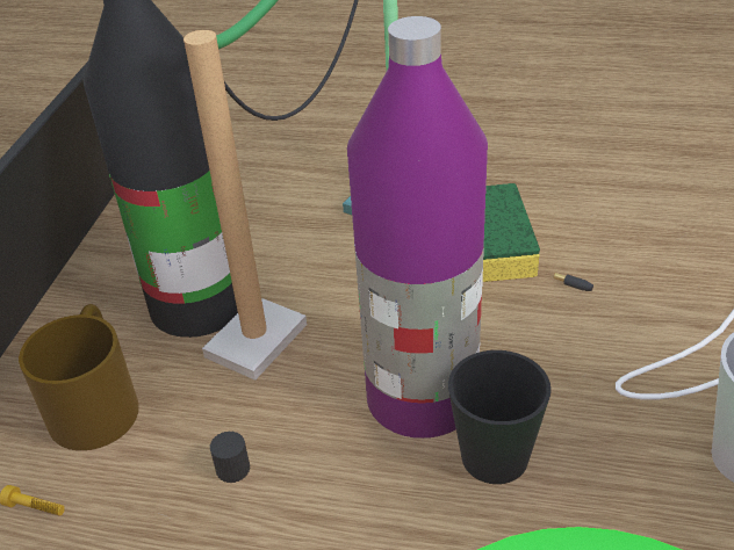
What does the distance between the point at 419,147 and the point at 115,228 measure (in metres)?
0.48

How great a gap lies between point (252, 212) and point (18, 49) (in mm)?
540

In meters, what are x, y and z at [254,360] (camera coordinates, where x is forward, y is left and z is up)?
(0.748, 0.092, -0.070)

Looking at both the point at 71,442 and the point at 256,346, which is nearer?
the point at 71,442

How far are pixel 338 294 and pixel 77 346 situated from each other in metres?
0.23

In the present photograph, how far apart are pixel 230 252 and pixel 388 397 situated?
6.51 inches

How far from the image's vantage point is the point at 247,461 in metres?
0.68

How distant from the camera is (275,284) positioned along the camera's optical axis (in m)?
0.84

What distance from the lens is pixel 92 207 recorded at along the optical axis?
2.963 feet

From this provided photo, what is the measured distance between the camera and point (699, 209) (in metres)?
0.89

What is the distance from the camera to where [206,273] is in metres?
0.76

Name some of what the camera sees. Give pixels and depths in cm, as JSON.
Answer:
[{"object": "mug", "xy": [87, 397], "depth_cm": 67.0}, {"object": "plug", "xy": [574, 282], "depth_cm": 81.1}, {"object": "bottle", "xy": [157, 157], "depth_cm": 67.5}]

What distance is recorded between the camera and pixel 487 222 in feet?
2.76

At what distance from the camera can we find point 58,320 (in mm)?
706

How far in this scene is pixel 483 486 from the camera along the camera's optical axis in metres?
0.66

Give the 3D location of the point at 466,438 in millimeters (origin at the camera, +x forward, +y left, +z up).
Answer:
(634, -68, -113)
